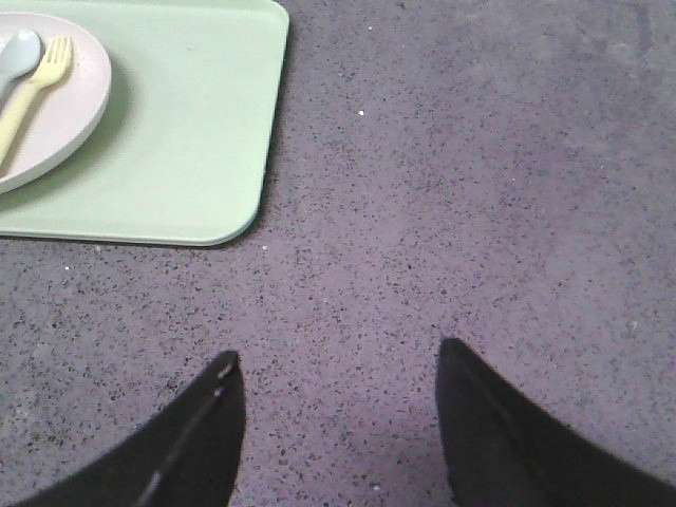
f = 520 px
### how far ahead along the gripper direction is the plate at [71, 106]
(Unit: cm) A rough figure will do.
Still 32 centimeters.

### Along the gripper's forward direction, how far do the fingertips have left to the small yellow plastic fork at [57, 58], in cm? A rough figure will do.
36 centimeters more.

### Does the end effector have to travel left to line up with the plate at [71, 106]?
yes

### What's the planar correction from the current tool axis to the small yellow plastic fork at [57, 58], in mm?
Move the gripper 234 millimeters left and 60 millimeters up.

